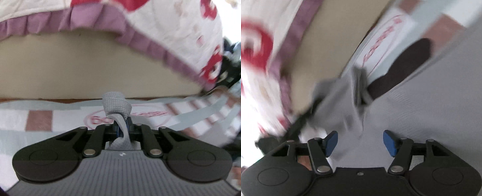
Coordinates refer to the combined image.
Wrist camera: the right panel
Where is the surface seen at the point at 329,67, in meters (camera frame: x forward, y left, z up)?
(0.382, 0.101, 0.100)

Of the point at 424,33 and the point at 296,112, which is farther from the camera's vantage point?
the point at 296,112

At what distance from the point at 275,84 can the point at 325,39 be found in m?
0.290

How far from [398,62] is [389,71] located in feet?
0.087

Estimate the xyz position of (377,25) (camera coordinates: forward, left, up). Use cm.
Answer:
(27.2, -4.2, 18.6)

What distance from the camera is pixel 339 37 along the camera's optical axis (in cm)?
29.5

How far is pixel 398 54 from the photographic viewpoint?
210mm

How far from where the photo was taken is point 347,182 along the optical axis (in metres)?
0.047

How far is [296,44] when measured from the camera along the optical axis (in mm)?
282

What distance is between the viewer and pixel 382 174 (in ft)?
0.175

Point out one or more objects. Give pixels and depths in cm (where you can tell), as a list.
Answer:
- garment (436, 109)
- rug (425, 10): 15.8 cm

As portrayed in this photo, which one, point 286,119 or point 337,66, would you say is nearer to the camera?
point 337,66

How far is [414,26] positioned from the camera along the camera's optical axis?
0.589ft

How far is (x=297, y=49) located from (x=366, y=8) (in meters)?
0.218

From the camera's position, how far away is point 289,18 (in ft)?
0.697

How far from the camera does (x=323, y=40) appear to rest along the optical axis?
11.68 inches

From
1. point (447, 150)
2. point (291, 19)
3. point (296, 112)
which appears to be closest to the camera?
point (447, 150)

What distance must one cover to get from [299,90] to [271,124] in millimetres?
560
